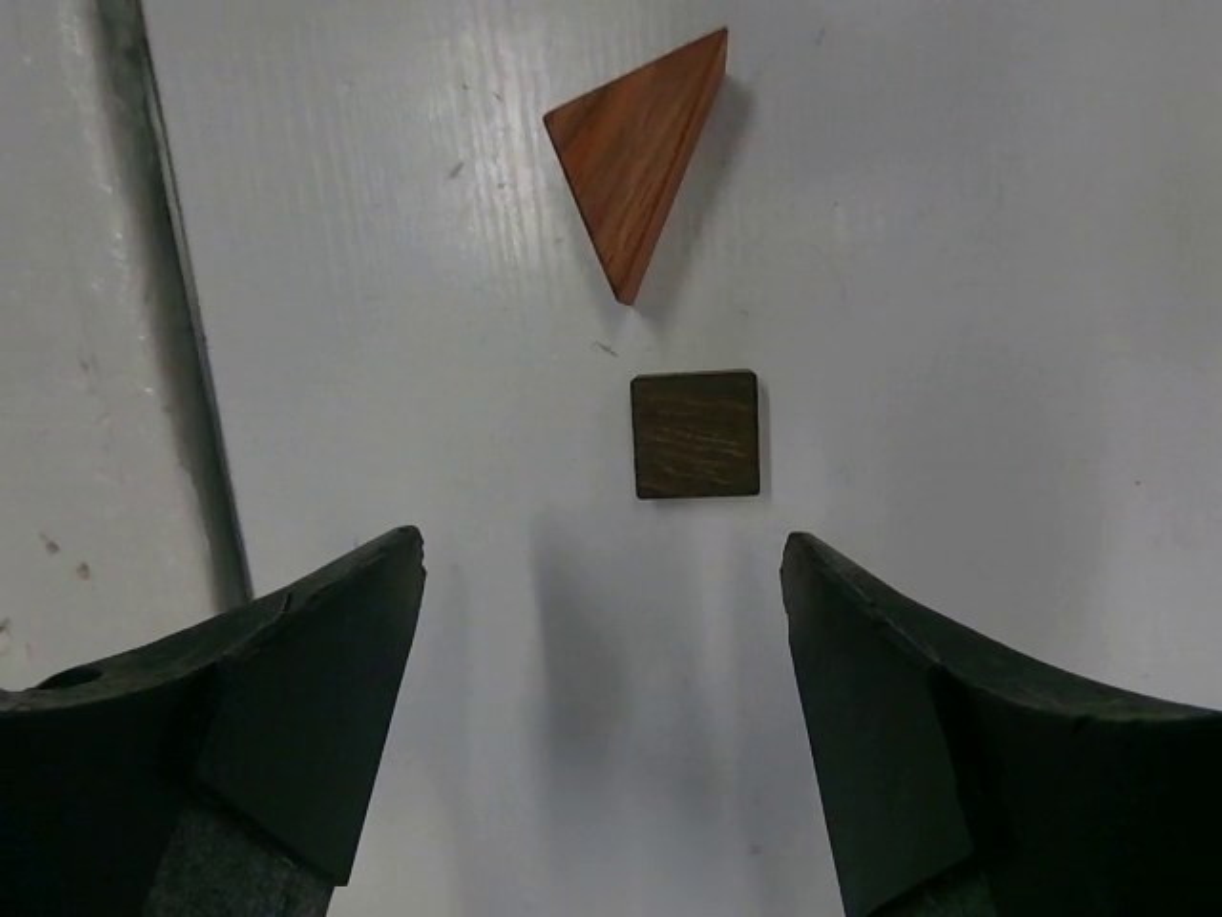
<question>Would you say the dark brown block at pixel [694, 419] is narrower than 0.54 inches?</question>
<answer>no</answer>
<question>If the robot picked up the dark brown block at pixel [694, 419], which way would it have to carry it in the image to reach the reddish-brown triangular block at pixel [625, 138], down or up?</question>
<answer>up</answer>
